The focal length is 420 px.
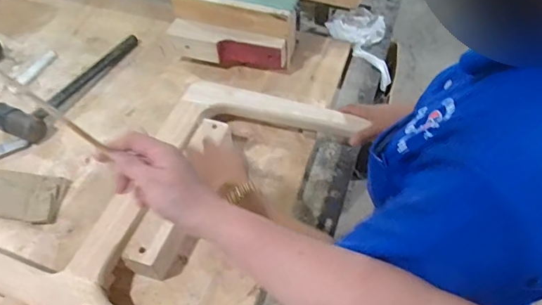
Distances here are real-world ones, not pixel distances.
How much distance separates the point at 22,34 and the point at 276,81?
0.59 m

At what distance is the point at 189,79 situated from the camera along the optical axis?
2.984 feet

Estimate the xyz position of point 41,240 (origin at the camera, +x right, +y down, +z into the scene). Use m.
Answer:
(-0.362, 0.141, 0.694)

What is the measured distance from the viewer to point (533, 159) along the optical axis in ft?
1.01

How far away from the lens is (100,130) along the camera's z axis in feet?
2.73

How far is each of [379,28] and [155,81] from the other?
514 millimetres

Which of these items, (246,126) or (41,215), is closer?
(41,215)

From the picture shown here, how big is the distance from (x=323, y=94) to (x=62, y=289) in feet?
1.87

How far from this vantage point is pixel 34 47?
99.6 cm

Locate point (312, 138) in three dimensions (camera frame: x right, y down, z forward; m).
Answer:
(0.080, -0.025, 0.802)

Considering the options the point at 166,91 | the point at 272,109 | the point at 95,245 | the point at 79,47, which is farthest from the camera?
the point at 79,47

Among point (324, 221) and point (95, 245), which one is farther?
point (324, 221)

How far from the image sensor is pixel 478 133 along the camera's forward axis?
0.32 meters

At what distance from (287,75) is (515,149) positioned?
2.072ft

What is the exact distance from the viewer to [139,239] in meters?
0.62

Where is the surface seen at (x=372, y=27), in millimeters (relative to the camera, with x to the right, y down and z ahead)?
(236, -288, 981)

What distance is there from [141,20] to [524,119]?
92.8 cm

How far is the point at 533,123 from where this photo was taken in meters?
0.30

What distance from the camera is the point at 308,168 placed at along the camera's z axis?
2.577ft

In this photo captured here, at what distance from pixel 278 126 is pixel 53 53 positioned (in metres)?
0.53

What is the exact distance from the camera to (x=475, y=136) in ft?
1.06

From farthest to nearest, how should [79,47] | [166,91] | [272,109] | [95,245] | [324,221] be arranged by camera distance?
[79,47], [166,91], [272,109], [324,221], [95,245]

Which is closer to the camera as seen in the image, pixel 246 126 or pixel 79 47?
pixel 246 126
